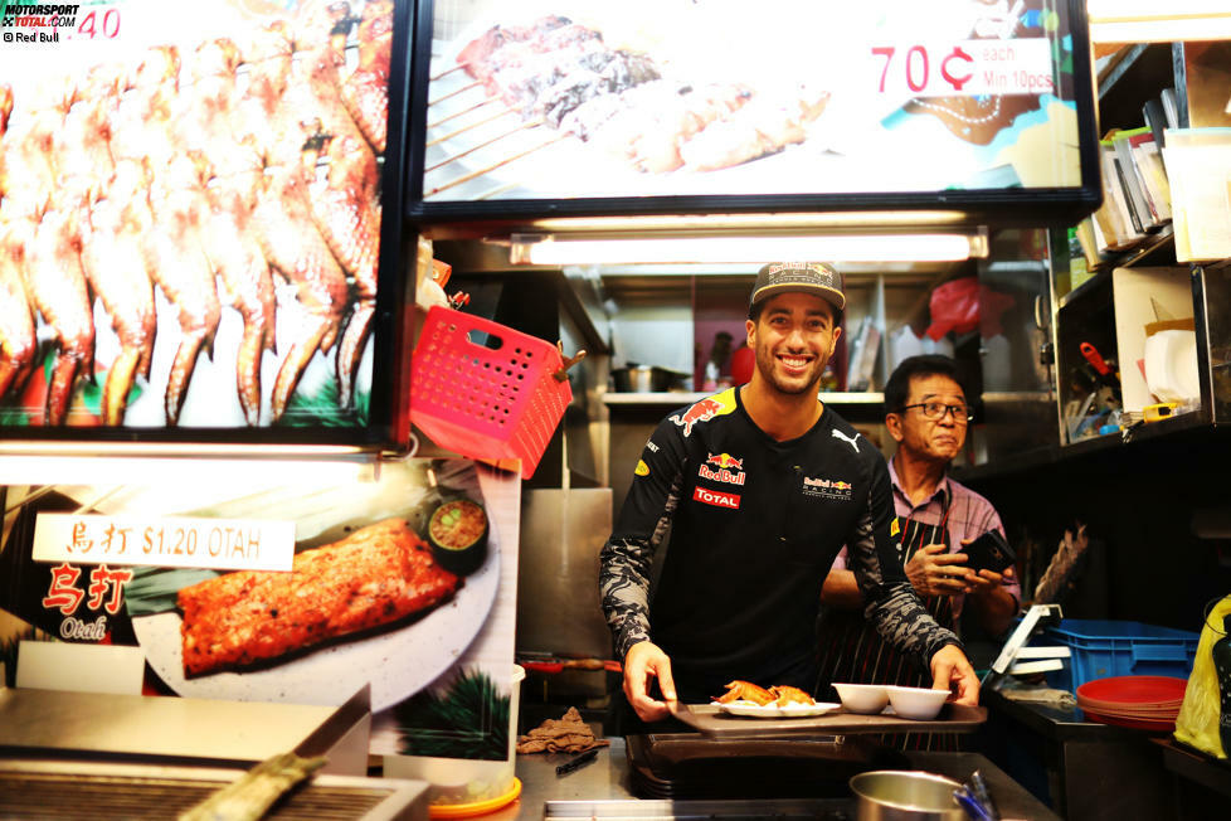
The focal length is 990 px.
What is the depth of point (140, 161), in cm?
123.7
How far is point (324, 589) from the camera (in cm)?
129.3
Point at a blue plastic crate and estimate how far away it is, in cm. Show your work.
Position in the image: (1118, 651)
Edges: (1034, 642), (1196, 650)
Apparent size = √((1196 − 1034)² + (650 − 642)²) = 162 px
Actual size ≈ 36.1 cm
Distance from the camera = focal length × actual size ÷ apparent size = 990 × 36.1 ÷ 162 = 220.6 cm
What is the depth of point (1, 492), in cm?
133.2
